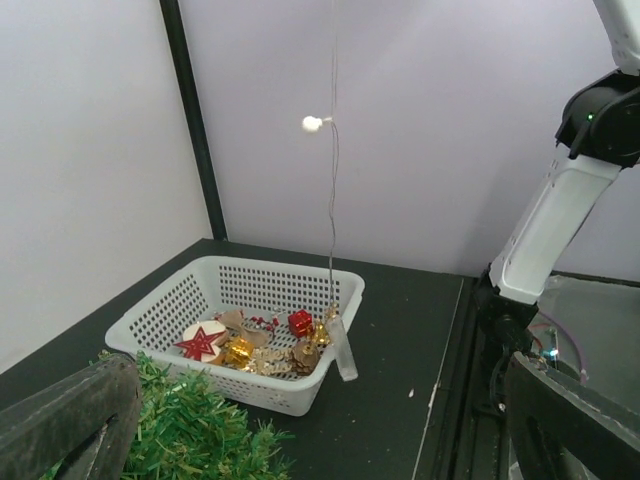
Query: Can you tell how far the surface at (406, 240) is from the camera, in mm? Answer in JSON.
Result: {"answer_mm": 919}
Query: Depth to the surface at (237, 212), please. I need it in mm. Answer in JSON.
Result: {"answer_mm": 1098}
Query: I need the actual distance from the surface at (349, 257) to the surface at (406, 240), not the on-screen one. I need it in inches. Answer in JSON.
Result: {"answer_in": 6.3}
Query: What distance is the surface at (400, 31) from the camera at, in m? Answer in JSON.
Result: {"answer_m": 0.732}
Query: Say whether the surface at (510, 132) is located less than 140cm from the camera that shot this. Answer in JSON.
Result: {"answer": true}
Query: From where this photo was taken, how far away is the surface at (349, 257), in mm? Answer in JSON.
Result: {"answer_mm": 1007}
